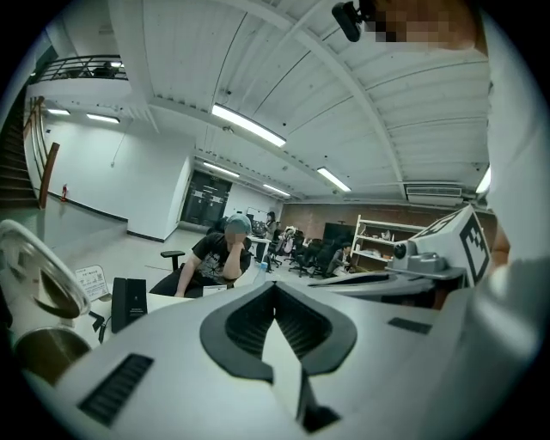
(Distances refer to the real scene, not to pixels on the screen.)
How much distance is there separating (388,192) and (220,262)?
4.43m

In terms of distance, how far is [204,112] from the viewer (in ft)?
6.04

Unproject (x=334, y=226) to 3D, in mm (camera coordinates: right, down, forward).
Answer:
(1983, 217, 4017)

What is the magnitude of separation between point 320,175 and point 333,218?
170.4 cm

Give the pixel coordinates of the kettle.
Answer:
(39, 344)

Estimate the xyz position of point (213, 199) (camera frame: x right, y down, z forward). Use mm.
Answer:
(-2274, -754, 4575)

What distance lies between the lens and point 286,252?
372.8 centimetres

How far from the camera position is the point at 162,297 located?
1.272ft

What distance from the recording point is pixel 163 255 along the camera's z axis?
0.82m

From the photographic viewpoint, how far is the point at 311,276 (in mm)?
3458

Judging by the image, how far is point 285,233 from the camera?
3758mm

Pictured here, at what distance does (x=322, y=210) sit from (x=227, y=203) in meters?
3.60

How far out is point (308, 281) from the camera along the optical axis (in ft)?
10.10

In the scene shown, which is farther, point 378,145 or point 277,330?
point 378,145

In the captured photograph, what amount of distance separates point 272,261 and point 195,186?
12.871ft

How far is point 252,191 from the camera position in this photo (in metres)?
4.82

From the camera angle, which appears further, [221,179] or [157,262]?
[221,179]

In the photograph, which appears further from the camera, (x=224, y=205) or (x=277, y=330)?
(x=224, y=205)
